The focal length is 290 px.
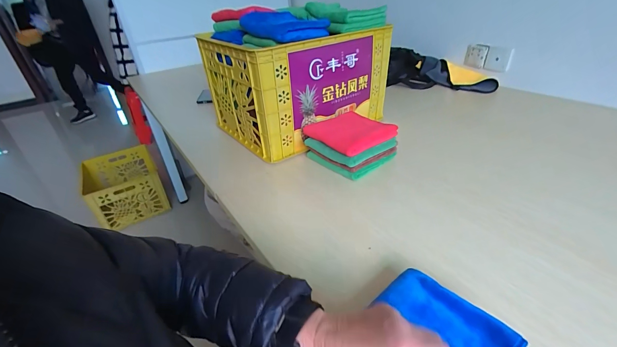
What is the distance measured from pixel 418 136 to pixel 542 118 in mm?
478

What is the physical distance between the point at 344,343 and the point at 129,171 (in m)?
2.534

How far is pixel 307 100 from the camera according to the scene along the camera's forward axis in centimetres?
75.6

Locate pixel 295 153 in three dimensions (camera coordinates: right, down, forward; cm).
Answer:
(-3.5, -5.7, 80.6)

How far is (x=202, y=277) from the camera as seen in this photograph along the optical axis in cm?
33.0

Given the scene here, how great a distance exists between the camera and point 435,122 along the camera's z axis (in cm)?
115.2

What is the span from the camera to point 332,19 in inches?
31.07

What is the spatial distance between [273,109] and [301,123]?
0.297 feet

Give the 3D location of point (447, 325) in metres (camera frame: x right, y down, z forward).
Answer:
(0.169, 0.184, 0.351)

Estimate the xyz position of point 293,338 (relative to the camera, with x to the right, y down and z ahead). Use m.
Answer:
(-0.014, 0.162, 0.283)

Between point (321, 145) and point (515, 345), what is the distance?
503 millimetres

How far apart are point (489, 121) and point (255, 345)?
1.227 metres

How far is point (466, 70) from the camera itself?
138.1 centimetres

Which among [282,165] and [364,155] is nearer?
[364,155]

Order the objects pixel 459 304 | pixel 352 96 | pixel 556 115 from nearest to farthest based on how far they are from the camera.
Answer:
pixel 459 304
pixel 352 96
pixel 556 115

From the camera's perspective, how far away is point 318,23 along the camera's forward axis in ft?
2.392

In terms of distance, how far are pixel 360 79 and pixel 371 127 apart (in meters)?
0.221

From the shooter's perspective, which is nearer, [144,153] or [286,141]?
[286,141]

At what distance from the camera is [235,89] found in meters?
0.783

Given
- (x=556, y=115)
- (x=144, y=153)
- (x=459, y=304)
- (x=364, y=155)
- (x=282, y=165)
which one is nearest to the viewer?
(x=459, y=304)

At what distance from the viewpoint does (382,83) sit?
927 millimetres

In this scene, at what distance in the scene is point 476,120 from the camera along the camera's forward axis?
1.169 meters

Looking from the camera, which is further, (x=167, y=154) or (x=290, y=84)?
(x=167, y=154)
